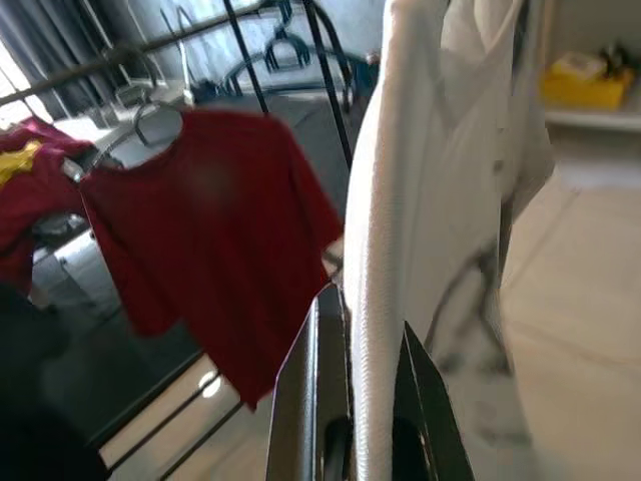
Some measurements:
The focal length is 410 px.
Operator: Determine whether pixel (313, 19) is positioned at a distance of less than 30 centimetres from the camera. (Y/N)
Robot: N.
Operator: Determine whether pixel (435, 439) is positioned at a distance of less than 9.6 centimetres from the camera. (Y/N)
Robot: Y.
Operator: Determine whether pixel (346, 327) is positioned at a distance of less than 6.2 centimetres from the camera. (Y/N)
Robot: N.
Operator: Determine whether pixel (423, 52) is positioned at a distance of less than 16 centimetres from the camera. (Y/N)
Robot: Y.
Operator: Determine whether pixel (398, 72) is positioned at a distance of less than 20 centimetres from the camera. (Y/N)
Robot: Y.
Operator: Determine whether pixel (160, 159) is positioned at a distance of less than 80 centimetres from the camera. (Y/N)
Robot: Y.
